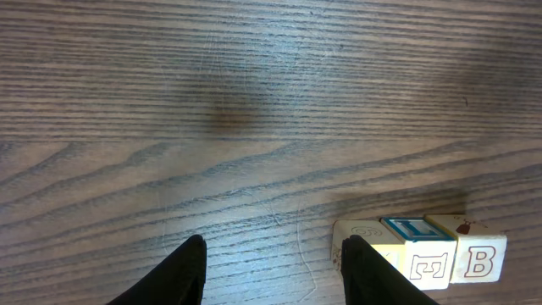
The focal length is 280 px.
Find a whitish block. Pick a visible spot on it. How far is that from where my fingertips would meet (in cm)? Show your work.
Where the fingertips would meet: pixel (269, 250), depth ≈ 9.5 cm
Whitish block: pixel (480, 250), depth ≈ 15.2 cm
Forward = object depth - fingertip depth = 15.2 - 9.5 = 5.7 cm
Right of the fingertips ≈ 11.7 cm
Down from the fingertips ≈ 2.1 cm
Distance = √(forward² + right² + down²) = √(5.7² + 11.7² + 2.1²) = 13.2 cm
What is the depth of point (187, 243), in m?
0.08
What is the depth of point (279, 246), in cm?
17.1
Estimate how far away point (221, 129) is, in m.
0.15
